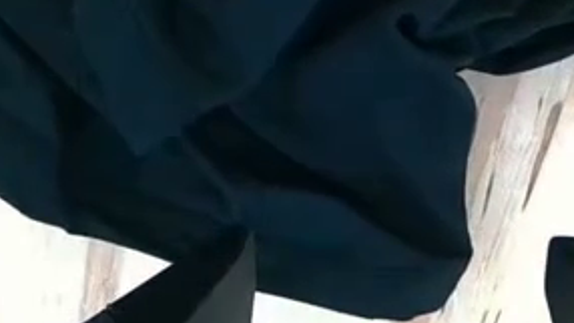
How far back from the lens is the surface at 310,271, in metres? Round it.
0.19 metres.
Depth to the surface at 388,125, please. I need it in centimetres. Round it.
17 centimetres.
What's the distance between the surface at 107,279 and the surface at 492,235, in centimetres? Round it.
12 centimetres.
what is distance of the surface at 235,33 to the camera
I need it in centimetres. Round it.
14 centimetres.
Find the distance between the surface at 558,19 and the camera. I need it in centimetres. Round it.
15 centimetres.
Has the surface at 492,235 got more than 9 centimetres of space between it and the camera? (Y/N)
Y.
